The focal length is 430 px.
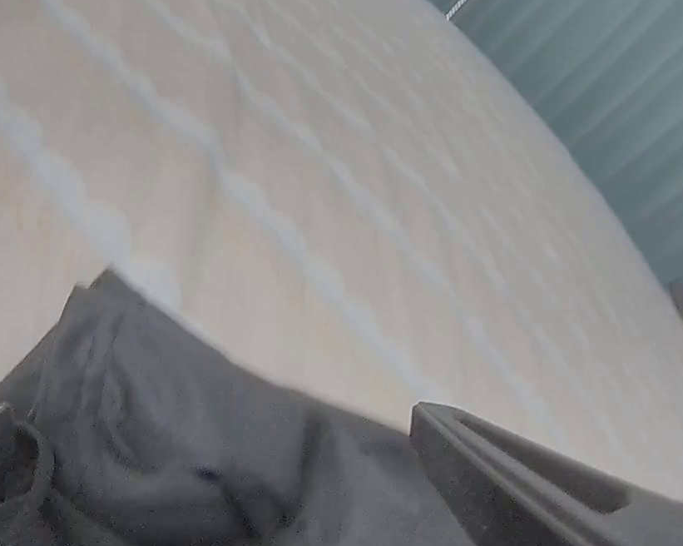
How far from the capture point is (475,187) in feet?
1.406

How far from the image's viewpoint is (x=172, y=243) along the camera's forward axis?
0.161 meters

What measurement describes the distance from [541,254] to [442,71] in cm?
31.1

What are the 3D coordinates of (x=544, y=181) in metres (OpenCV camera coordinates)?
(0.330, -0.135, 0.685)

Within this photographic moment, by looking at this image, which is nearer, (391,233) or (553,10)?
(391,233)

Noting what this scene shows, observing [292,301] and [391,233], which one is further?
[391,233]

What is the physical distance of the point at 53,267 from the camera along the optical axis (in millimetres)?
122

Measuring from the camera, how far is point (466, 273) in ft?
1.058

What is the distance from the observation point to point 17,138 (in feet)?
0.422

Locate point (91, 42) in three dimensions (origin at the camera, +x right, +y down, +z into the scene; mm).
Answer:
(-126, -121, 179)

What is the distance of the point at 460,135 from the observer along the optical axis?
48.6cm

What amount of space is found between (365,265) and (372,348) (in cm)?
4.8

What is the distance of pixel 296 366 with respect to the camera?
0.591 feet

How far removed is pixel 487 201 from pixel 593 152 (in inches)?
50.76

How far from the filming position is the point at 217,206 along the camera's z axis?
187mm

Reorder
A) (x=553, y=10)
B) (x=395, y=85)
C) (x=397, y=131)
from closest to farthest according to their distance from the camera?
(x=397, y=131)
(x=395, y=85)
(x=553, y=10)

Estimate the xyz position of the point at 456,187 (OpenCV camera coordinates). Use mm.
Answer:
(105, -73, 392)

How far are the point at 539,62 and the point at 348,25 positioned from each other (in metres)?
1.144

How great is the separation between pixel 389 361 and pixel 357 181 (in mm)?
118

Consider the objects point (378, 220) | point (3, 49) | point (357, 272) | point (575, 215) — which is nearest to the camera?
point (3, 49)

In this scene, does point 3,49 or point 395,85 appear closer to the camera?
point 3,49

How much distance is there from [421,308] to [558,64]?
1.409 meters

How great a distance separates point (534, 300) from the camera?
0.397m
